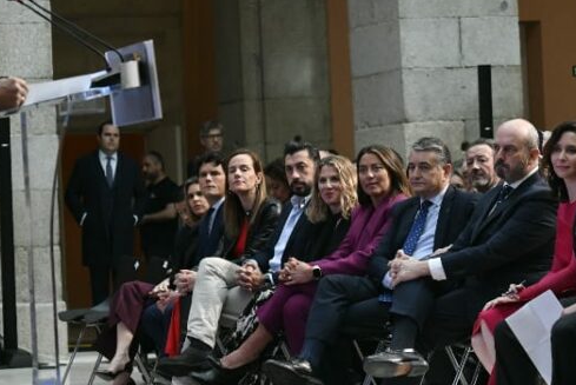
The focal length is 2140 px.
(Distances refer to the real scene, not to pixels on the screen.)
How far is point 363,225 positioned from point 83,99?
3948 mm

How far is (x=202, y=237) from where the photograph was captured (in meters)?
11.2

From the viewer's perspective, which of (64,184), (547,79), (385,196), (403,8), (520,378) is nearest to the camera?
(520,378)

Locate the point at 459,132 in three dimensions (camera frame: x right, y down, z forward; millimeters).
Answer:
(1122, -391, 13971)

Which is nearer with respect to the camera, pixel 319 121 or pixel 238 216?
pixel 238 216

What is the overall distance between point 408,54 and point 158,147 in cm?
773

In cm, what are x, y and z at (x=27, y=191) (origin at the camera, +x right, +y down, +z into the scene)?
(-75, 0, 623)

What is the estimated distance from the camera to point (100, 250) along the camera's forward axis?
51.9 feet

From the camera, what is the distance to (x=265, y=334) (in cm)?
996

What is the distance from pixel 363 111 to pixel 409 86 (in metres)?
0.68

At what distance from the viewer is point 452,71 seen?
45.9ft

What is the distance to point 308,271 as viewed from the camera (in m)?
9.65

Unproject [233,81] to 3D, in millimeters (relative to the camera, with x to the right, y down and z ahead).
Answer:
(-478, -976, 18933)

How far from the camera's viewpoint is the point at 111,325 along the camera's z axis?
1151cm

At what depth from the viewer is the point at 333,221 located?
33.2ft

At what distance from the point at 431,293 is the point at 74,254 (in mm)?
8853

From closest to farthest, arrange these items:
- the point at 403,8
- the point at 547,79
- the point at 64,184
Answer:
the point at 403,8 → the point at 64,184 → the point at 547,79

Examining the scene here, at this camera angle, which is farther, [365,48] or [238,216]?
[365,48]

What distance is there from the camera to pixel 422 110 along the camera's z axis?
1385cm

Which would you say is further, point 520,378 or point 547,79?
point 547,79

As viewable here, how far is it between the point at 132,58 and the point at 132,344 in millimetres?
5649

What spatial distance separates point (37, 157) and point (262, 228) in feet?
14.6

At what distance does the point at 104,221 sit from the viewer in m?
15.6
